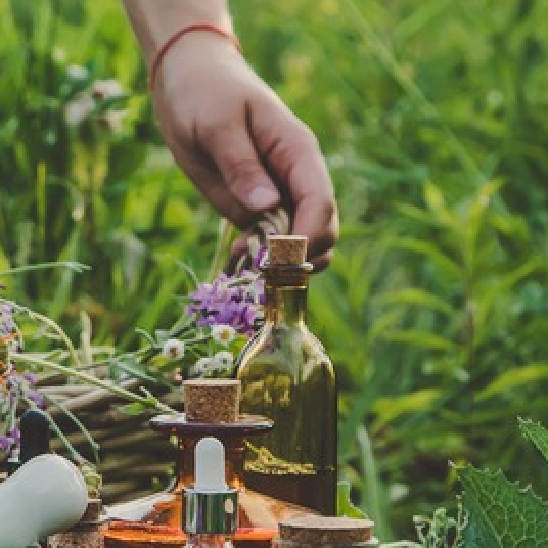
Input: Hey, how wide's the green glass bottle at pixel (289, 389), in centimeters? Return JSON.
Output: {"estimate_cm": 3.5}
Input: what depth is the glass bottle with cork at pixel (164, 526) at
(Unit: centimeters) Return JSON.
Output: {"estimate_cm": 92.6}
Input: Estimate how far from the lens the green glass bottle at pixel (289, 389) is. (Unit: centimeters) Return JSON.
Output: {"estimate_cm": 95.9}
